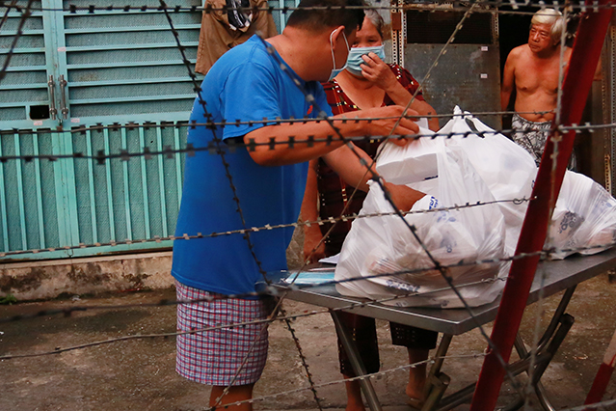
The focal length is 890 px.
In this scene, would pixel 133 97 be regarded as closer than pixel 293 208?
No

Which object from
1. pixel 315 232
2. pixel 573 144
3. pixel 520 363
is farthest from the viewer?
pixel 315 232

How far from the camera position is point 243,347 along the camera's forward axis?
9.82ft

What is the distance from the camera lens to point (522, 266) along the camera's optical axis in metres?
2.19

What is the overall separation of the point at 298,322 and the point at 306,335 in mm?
237

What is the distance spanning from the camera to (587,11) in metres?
2.12

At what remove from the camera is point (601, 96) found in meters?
6.89

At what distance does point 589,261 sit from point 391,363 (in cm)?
194

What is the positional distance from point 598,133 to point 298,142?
5151 mm

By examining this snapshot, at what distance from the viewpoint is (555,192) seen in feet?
7.37

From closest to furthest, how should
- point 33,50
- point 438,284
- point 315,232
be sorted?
point 438,284, point 315,232, point 33,50

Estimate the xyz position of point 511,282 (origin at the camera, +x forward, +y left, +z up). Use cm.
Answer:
(222, -51, -19)

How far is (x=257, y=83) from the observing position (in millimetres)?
2763

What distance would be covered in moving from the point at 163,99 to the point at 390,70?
10.0ft

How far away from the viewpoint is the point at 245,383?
304 centimetres

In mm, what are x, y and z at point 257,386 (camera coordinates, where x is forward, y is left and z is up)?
(4618, 262, -945)

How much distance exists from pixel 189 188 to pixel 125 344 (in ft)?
8.45

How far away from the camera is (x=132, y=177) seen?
6392 millimetres

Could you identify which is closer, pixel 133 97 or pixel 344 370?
pixel 344 370

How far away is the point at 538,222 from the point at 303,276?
112cm

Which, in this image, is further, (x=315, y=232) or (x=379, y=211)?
(x=315, y=232)

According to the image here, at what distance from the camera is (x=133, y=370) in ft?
16.1

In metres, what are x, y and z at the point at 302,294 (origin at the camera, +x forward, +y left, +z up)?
(2.83, 0.02, -0.29)
